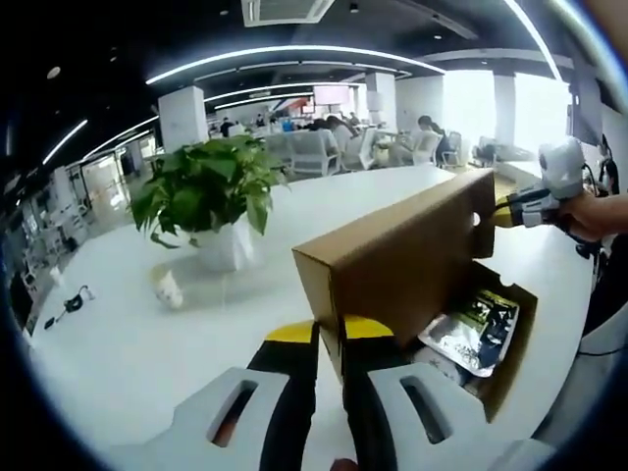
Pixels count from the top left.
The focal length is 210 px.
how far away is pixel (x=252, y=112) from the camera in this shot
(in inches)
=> About 207.1 in.
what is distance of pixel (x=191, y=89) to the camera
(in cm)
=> About 333.1 cm.
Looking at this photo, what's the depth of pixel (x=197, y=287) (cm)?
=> About 40.2 cm.
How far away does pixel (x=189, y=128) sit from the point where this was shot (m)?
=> About 3.733 m.
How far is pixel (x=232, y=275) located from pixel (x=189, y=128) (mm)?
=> About 5032 mm.
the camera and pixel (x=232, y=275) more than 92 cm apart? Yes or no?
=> No.
